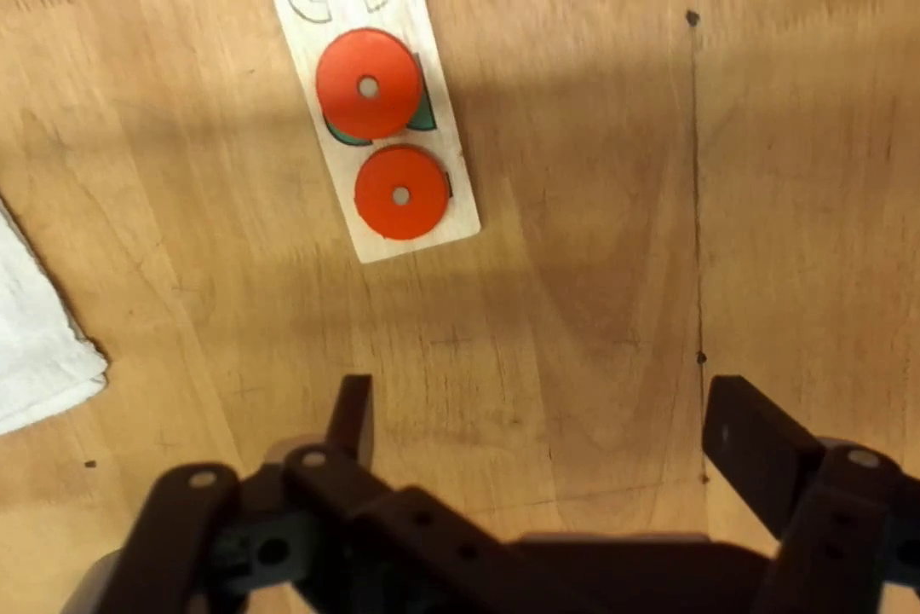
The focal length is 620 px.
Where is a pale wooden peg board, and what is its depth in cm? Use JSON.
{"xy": [428, 238], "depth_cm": 25.8}
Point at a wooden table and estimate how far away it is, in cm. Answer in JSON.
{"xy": [217, 214], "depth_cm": 26.7}
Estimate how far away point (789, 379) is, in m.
0.294
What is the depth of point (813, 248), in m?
0.272
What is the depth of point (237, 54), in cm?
24.4
